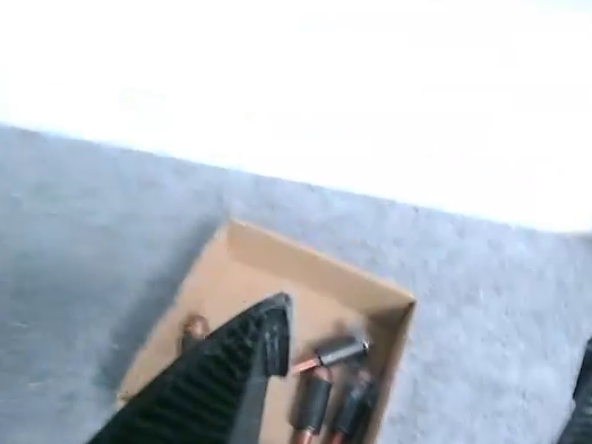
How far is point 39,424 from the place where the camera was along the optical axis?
349 millimetres

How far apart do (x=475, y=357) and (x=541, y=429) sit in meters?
0.069

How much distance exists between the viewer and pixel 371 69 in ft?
1.273

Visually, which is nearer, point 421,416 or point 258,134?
point 421,416

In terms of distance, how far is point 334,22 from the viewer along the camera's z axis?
362mm

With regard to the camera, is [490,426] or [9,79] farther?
[9,79]

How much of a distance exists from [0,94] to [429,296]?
41.8cm

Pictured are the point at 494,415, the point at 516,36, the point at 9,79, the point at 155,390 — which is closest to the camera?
the point at 155,390

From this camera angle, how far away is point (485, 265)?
0.465 meters

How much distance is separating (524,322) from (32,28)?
46.7 centimetres

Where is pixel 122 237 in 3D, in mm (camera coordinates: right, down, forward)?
(-144, 13, 440)

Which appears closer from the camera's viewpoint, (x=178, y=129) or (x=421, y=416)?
(x=421, y=416)

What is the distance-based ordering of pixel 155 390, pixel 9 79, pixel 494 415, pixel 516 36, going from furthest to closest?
pixel 9 79
pixel 494 415
pixel 516 36
pixel 155 390

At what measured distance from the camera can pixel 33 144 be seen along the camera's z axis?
0.486 m

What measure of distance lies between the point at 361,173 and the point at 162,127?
18.8 cm

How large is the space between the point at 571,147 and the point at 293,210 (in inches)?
9.74

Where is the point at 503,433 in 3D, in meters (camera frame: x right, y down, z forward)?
(0.155, 0.158, 0.377)

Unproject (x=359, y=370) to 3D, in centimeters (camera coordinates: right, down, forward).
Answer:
(4.7, 11.0, 37.7)

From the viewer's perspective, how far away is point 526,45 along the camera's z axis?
0.352m

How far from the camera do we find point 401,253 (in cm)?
46.3

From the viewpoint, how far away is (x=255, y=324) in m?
0.111

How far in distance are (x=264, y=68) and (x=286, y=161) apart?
103mm

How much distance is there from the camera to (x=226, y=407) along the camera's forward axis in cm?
9.2
